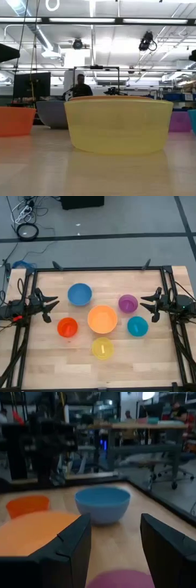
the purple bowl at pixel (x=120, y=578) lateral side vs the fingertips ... right
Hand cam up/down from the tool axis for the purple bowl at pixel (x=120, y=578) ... down
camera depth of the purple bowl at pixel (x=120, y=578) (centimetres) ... 30
